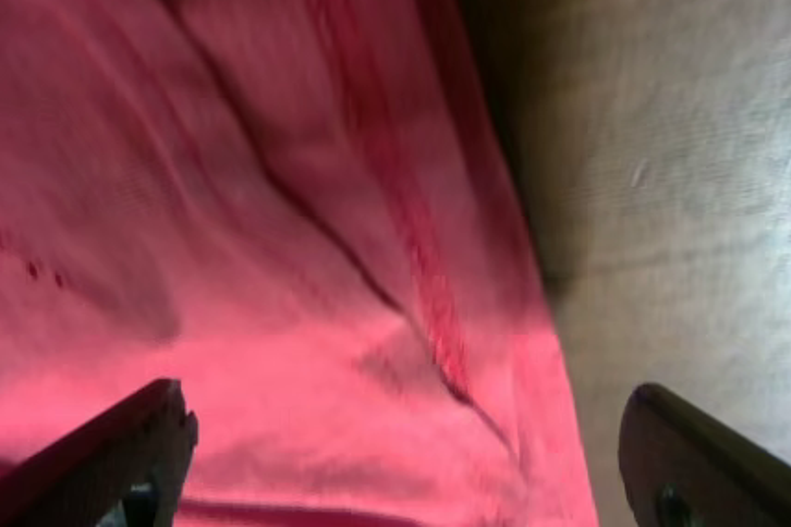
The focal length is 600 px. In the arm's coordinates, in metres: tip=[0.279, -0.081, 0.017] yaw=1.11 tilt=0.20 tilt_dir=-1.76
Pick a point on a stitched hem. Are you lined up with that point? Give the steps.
Stitched hem: at (411, 213)
Where the gripper would land: (428, 316)
Error right in the image ≈ -0.004 m
Error up in the image ≈ 0.021 m
Image right, in the arm's axes = (cos(yaw), sin(yaw)) = (cos(1.11), sin(1.11)) = (0.445, 0.896)
Image up, in the arm's axes = (-sin(yaw), cos(yaw)) = (-0.896, 0.445)
Move = error right · image right + error up · image up = -0.004 · (0.445, 0.896) + 0.021 · (-0.896, 0.445) = (-0.021, 0.006) m
Goal = tip + move = (0.279, -0.081) + (-0.021, 0.006) = (0.258, -0.075) m
Length of the move = √((-0.021)² + 0.006²) = 0.022 m
Lined up (within 0.02 m)? 0.022 ≥ 0.02, so no
